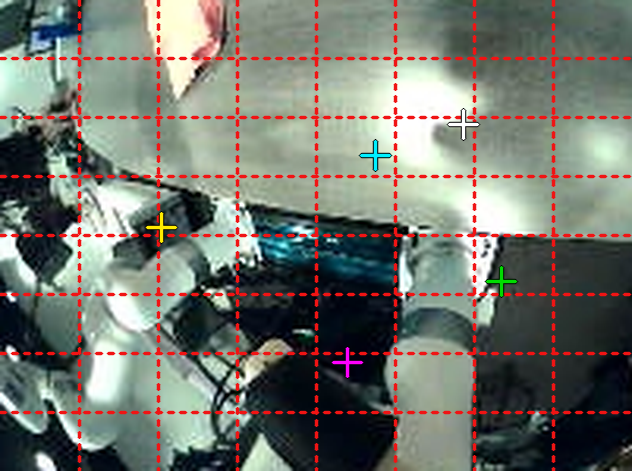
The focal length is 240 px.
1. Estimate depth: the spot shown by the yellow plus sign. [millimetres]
1452 mm
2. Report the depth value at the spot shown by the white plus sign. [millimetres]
173 mm
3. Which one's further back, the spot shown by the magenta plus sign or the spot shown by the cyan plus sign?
the spot shown by the magenta plus sign
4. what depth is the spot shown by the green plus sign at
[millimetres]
988 mm
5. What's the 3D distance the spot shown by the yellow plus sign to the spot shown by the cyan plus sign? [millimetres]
1647 mm
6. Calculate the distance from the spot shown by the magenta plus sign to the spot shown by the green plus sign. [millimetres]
1064 mm
